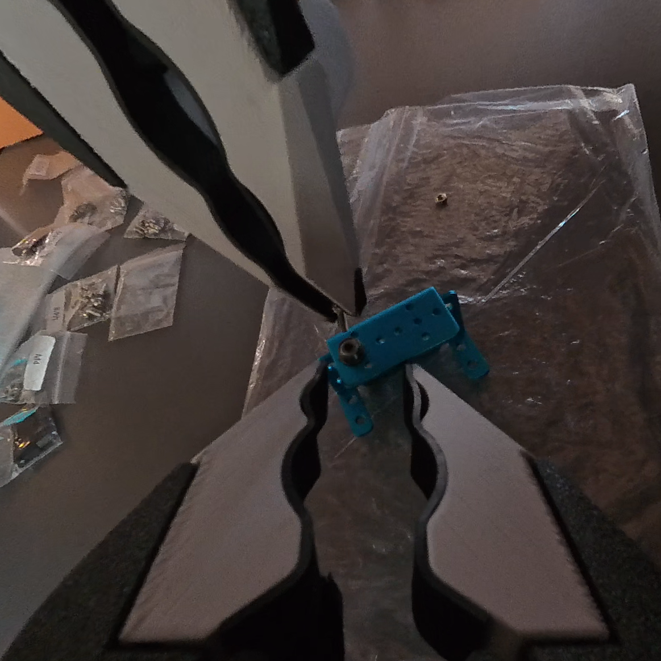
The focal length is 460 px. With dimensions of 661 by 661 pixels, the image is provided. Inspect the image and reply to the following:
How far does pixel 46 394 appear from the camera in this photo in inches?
9.99

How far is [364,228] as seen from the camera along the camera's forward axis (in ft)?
0.80

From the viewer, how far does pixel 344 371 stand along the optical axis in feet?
0.51

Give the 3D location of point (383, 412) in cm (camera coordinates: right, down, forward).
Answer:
(2.2, 3.5, 18.1)

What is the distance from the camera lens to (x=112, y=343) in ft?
0.86

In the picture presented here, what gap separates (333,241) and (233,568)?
83 millimetres

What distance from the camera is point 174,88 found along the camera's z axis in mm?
131

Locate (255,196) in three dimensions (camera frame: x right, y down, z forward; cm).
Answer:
(-1.7, -3.0, 11.9)

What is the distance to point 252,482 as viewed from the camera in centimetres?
8.6

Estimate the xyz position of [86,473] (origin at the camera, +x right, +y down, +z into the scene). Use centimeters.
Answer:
(-11.4, 6.9, 21.8)

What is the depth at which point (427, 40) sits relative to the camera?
1.035 ft

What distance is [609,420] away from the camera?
0.15 metres

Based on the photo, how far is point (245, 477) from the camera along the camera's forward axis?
0.287ft
